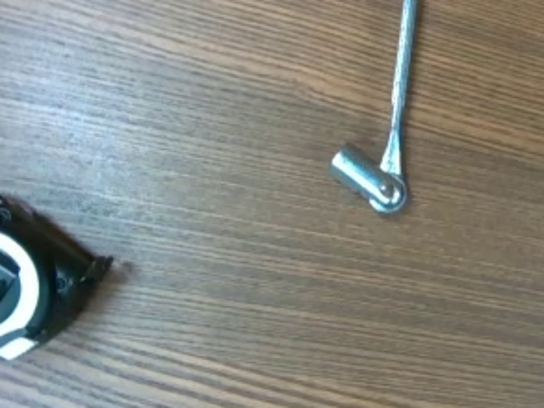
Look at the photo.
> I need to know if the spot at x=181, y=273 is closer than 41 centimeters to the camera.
Yes.
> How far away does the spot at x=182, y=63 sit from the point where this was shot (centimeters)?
Approximately 28.1 centimeters.
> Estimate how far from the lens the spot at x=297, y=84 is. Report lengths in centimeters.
Approximately 27.6 centimeters.
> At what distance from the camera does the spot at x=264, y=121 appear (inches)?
Approximately 10.8 inches.
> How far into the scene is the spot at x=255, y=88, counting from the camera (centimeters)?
Approximately 27.7 centimeters.
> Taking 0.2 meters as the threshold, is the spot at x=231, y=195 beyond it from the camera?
Yes.
